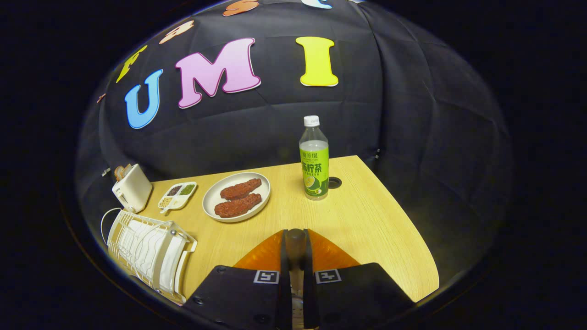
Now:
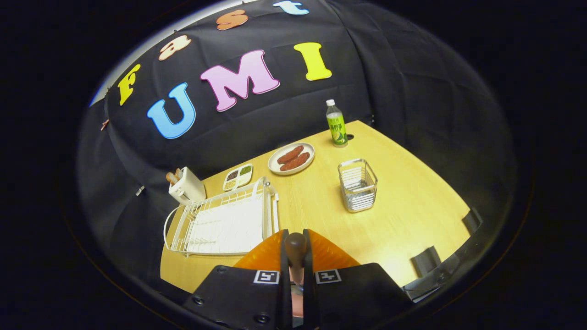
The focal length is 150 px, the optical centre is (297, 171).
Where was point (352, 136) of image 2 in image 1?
[338, 182]
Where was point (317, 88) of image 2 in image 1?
[313, 99]
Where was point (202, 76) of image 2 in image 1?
[177, 63]
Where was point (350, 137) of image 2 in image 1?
[335, 184]
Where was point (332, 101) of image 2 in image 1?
[314, 120]
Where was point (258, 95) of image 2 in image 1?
[229, 94]
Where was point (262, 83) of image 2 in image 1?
[237, 79]
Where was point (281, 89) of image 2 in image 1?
[261, 91]
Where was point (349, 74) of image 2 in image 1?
[363, 87]
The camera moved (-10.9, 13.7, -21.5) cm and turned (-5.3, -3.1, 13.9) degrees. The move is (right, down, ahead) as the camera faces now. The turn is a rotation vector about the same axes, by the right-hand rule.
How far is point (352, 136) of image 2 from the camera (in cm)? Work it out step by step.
Same point in image 1: (338, 182)
Lens distortion: too large to triangulate
Depth ≈ 62.0 cm
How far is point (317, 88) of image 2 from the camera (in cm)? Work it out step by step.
Same point in image 1: (313, 99)
Lens distortion: too large to triangulate
Depth ≈ 70.4 cm
